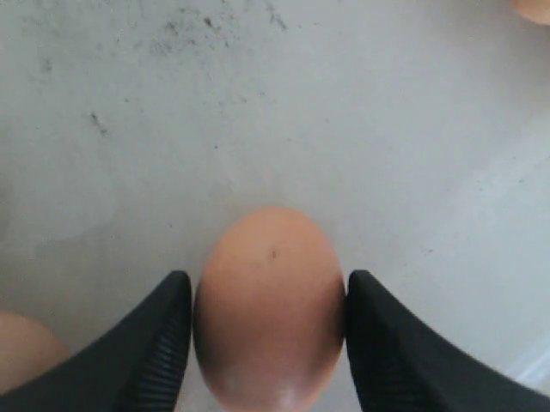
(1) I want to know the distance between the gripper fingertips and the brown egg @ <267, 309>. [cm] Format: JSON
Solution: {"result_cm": 1.5}
